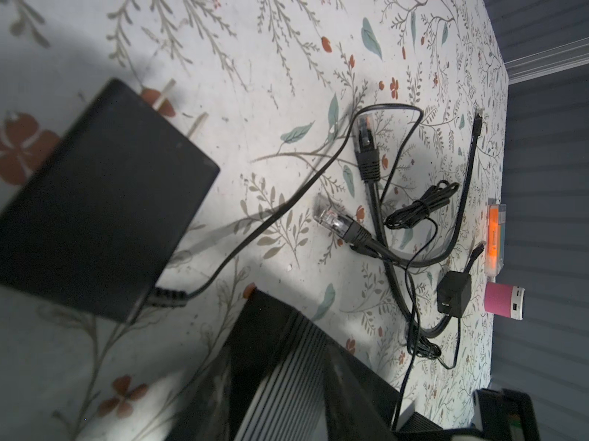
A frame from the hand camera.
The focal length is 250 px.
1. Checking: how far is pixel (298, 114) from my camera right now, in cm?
About 13.6 centimetres.
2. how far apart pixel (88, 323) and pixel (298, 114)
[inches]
About 4.9 inches.
